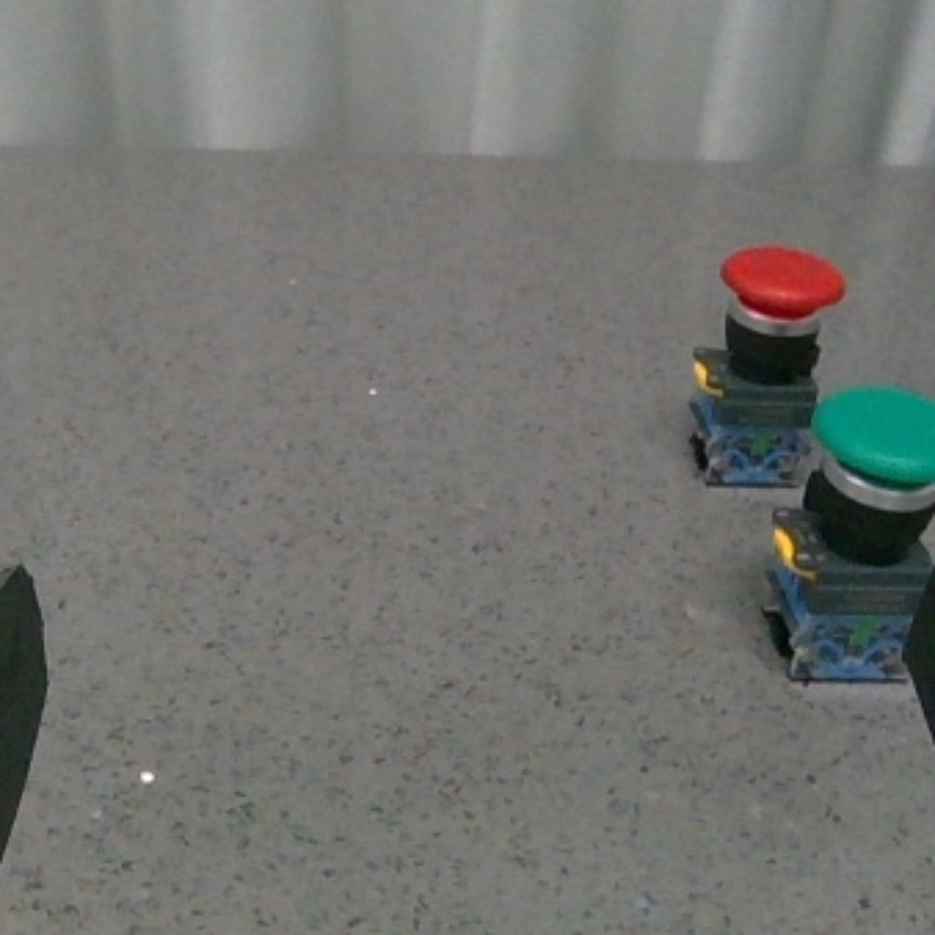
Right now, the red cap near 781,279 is 27.6 centimeters from the gripper tips.
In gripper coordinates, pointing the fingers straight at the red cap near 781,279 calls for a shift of 12.3 centimeters right and 8.3 centimeters down.
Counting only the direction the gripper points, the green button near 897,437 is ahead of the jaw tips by 14.2 centimeters.
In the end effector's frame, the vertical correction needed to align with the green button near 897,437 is 8.2 centimeters down.
